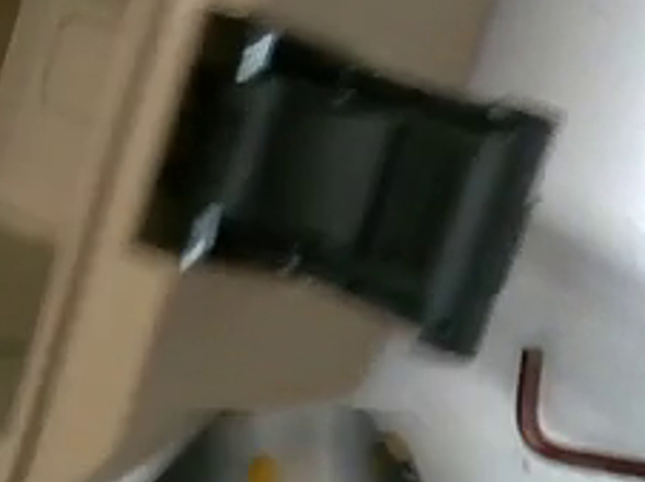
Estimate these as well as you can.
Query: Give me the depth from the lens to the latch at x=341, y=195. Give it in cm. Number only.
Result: 22.0
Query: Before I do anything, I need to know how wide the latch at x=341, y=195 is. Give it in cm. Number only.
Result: 4.4
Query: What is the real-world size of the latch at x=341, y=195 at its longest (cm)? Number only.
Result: 6.8
